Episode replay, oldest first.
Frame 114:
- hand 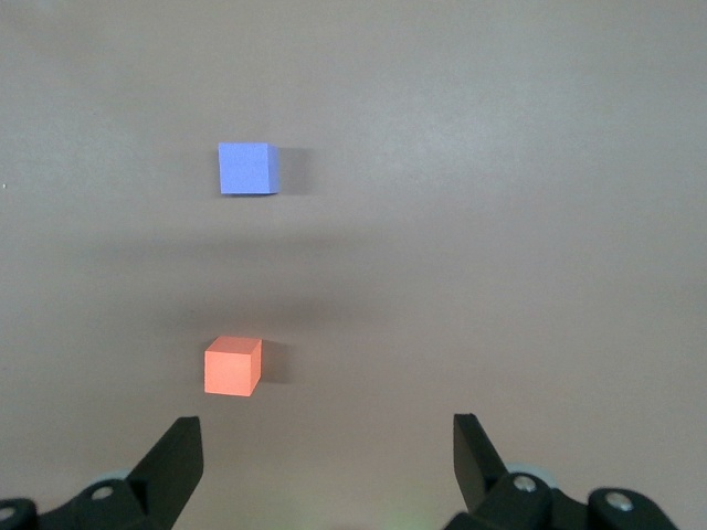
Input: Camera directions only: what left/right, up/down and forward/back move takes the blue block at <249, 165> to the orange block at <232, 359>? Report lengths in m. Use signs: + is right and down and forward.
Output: [-0.035, 0.243, 0.053]
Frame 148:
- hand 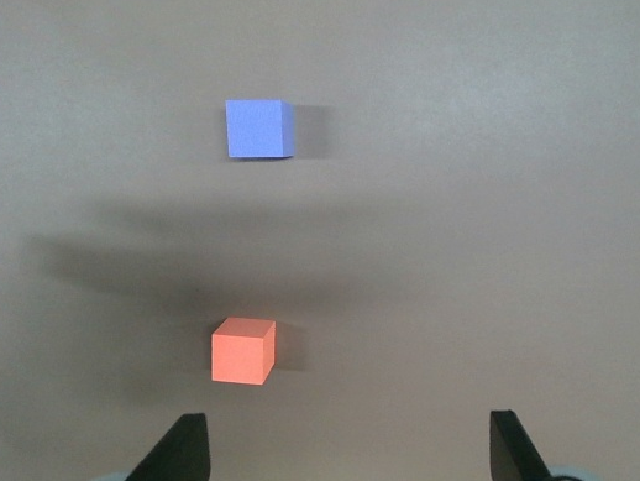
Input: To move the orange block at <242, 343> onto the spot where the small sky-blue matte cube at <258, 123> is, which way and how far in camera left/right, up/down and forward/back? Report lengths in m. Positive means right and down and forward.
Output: [0.033, -0.245, -0.056]
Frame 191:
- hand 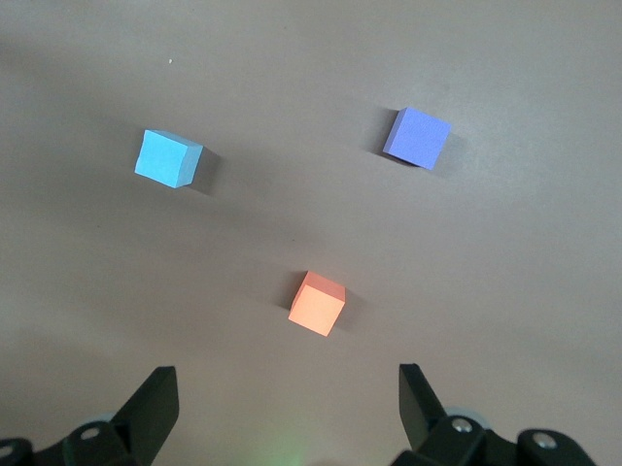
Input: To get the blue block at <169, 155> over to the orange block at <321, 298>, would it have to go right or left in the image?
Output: right
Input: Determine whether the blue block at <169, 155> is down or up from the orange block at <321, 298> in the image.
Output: up
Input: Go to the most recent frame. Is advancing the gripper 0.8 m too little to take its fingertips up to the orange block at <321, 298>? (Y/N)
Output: N
